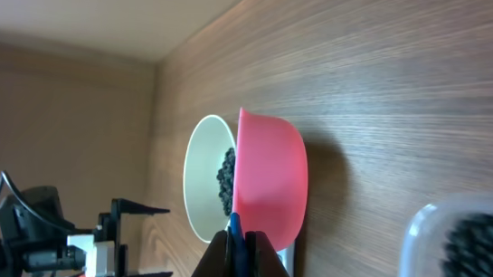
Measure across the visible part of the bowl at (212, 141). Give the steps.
Actual span ~ 16.9 cm
Edge pixels: (202, 240), (212, 115)
Apparent span = sqrt((212 - 202)**2 + (240 - 115)**2) = 125 px
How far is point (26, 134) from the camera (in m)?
0.908
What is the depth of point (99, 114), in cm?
100.7
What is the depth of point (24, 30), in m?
0.861
